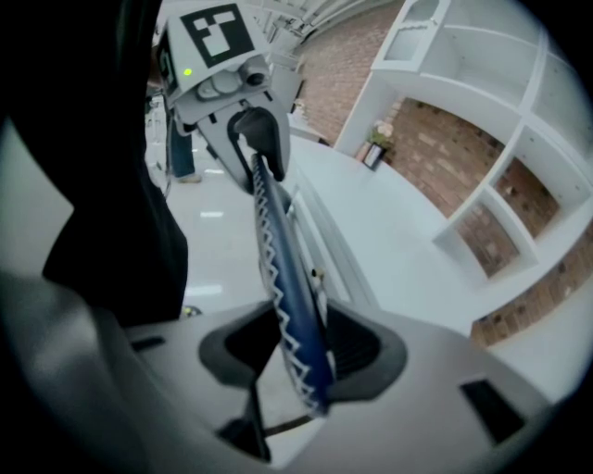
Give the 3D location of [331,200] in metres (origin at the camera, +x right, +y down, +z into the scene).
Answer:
(0.065, -0.073, 0.300)

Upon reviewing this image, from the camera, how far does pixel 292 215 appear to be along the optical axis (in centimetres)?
43.0

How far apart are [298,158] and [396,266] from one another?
16.41 inches

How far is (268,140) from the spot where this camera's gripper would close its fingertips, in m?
0.185

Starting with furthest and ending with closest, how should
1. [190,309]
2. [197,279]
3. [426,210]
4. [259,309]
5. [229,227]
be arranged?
[229,227] → [197,279] → [190,309] → [426,210] → [259,309]

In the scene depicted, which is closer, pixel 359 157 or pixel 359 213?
pixel 359 213

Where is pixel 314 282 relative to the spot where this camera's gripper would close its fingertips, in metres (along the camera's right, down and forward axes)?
(0.035, 0.061, 0.197)

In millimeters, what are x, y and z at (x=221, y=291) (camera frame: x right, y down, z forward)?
(-492, 356, 738)

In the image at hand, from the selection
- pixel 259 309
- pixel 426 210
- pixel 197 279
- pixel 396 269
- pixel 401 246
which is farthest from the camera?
pixel 197 279

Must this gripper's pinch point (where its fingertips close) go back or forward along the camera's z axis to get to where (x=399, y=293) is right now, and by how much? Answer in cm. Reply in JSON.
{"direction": "forward", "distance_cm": 7.6}

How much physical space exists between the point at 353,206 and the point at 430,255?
10.83 inches

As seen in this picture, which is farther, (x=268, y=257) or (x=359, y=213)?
(x=359, y=213)

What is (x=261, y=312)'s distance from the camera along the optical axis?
2.99 inches

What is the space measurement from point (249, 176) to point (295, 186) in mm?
277

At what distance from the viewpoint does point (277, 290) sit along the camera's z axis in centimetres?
8.5

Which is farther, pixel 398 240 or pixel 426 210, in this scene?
pixel 426 210

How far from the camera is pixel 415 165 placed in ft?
1.951

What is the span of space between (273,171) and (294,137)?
0.649 metres

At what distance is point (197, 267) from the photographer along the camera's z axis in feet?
2.510

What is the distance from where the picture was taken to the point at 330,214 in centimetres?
26.1

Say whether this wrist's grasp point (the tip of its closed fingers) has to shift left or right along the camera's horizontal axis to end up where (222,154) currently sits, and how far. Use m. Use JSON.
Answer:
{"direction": "left", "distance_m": 0.073}

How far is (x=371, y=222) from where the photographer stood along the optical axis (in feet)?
0.973

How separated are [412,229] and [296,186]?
395 mm

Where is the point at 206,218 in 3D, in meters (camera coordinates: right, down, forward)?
(-0.811, -0.128, 1.022)

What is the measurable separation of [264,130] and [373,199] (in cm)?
38.2

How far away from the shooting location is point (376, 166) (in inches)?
29.19

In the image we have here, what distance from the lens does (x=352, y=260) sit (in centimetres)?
20.7
